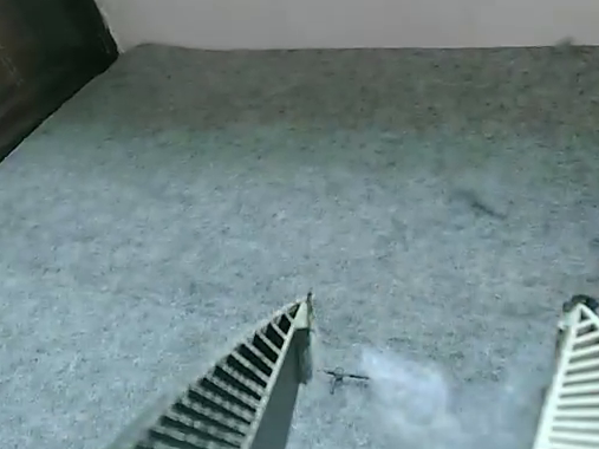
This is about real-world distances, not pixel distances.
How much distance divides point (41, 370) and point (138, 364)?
60 millimetres

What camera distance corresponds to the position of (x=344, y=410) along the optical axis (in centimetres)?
24.9

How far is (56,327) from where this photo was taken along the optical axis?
13.12 inches

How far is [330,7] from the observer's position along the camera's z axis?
1.533ft

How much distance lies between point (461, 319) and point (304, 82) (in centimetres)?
27.1

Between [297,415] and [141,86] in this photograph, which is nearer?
[297,415]

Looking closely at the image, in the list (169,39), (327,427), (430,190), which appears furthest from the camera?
(169,39)

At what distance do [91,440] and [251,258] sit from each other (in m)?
0.129

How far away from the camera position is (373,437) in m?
0.237

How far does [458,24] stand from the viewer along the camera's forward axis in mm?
434

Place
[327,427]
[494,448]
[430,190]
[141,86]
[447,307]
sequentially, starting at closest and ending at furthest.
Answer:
[494,448]
[327,427]
[447,307]
[430,190]
[141,86]

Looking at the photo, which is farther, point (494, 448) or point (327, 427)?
point (327, 427)

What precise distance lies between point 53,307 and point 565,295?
0.985 ft

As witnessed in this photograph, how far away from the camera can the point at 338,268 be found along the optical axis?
0.310 m

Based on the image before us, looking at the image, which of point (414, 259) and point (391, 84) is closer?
point (414, 259)

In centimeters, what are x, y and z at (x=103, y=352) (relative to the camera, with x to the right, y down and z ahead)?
(-11.2, 7.3, 31.1)

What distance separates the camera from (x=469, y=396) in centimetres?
23.9

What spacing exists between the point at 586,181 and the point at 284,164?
199mm

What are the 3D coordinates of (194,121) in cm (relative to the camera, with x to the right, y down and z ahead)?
(-8.9, -8.8, 46.0)

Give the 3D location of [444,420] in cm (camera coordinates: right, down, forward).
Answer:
(6.5, 8.7, 23.5)

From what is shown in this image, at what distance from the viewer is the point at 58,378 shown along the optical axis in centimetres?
30.5

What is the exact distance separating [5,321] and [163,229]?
11.2cm

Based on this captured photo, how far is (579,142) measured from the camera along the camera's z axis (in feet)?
1.096
